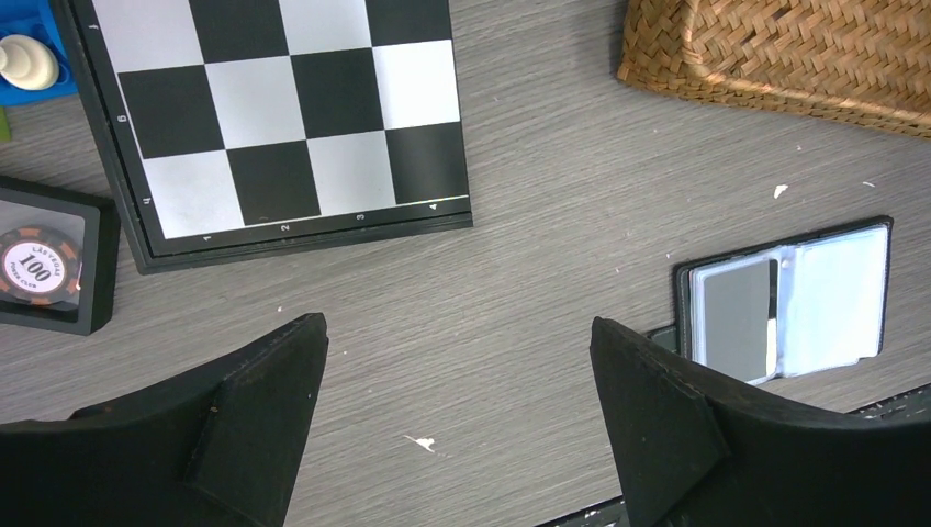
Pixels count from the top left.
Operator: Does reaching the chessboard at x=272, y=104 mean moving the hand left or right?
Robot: I'm going with left.
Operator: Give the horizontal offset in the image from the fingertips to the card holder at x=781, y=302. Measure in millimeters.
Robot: Roughly 214 mm to the right for the card holder at x=781, y=302.
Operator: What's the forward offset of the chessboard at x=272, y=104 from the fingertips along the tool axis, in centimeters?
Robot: Looks like 11 cm.
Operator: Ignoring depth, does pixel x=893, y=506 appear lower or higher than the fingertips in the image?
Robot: Pixel x=893, y=506 is lower in the image.
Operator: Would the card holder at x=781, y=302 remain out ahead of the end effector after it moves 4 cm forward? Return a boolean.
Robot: True
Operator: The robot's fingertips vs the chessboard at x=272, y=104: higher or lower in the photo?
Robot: In the photo, the robot's fingertips appear lower than the chessboard at x=272, y=104.
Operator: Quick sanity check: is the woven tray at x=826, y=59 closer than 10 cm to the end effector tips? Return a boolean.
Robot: False
